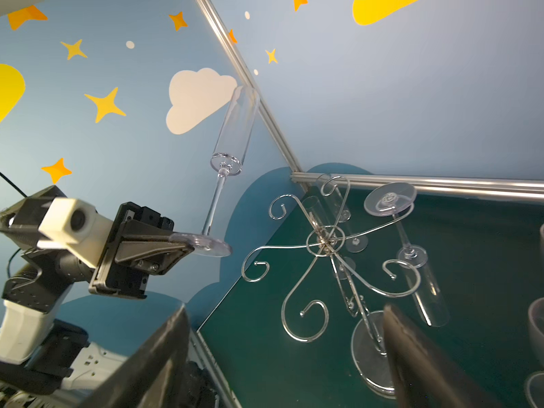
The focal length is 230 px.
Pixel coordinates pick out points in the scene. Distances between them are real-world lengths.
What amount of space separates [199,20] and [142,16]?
0.182 meters

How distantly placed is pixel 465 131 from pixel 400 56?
0.224 metres

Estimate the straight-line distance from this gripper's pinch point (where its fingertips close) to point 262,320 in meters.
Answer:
0.679

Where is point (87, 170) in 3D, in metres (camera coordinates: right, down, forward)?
(-0.523, -0.092, 0.665)

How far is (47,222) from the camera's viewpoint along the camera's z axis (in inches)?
8.19

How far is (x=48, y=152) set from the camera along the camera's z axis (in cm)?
61.6

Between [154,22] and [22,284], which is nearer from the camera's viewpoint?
[22,284]

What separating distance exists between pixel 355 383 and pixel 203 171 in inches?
28.40

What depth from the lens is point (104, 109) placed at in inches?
26.24

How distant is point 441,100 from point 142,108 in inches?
32.71

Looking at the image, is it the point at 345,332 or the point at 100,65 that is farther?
the point at 100,65

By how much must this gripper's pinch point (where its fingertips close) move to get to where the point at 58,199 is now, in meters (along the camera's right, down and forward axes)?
(-0.197, -0.048, 0.119)

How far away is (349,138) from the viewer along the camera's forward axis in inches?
29.78

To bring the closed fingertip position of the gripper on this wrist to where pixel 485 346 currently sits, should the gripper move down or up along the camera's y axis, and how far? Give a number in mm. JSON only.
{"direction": "down", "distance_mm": 191}

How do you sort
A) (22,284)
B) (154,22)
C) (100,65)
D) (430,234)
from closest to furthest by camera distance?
(22,284) → (430,234) → (100,65) → (154,22)

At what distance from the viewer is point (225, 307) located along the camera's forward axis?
33.19 inches

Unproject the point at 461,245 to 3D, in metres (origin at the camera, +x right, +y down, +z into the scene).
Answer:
(0.453, 0.091, 0.537)

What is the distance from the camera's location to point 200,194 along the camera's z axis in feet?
2.805

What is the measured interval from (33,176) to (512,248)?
1.141 m

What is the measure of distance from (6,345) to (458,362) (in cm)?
70.1

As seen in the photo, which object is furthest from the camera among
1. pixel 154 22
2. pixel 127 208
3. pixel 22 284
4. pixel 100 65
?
pixel 154 22

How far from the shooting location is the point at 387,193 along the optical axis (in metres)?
0.332

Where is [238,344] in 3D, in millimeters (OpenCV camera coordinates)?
(-97, 382, 707)

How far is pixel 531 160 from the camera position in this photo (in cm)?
46.2

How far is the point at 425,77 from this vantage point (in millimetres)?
484

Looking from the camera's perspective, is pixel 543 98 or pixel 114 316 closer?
pixel 543 98

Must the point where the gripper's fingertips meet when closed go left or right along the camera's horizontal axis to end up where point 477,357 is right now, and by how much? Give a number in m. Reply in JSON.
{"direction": "right", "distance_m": 0.355}
